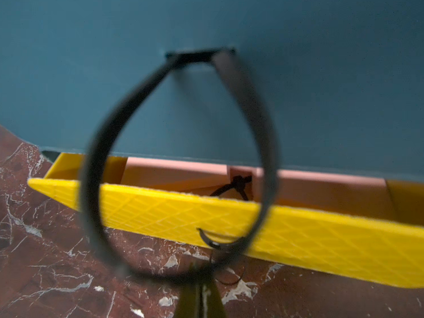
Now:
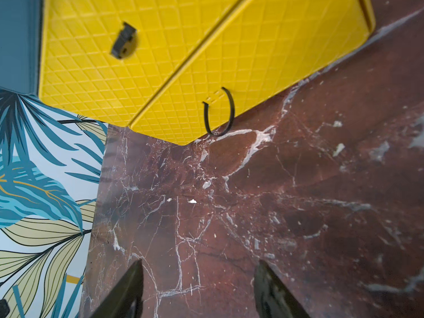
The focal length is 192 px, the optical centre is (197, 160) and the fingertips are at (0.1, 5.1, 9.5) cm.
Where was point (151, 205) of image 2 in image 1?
[59, 279]
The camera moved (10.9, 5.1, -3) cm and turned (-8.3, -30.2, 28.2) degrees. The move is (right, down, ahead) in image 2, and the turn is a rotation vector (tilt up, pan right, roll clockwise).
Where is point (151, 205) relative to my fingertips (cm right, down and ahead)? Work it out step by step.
Match in image 1: (59, 279)
Lens distortion: small
Without the rotation = (59, 279) rotated by (8.3, 30.2, -28.2) degrees = (229, 251)
Parallax in x = 229 - 151 = 78 px
Pixels from centre = 229 - 197 = 32 px
Depth = (focal length * move right - pixels from centre * move ahead) / parallax = (192 * 10.9 - 32 * (-3)) / 78 = (2092.8 - (-96)) / 78 = 2188.8 / 78 = 28.1 cm
Right of the camera ≈ -6.7 cm
Down from the camera ≈ 6.2 cm
From the fingertips = (right, down, depth) - fingertips = (-6.7, 6.2, 28.1) - (0.1, 5.1, 9.5) = (-6.8, 1.1, 18.6) cm
Is that point where the fingertips would close? no
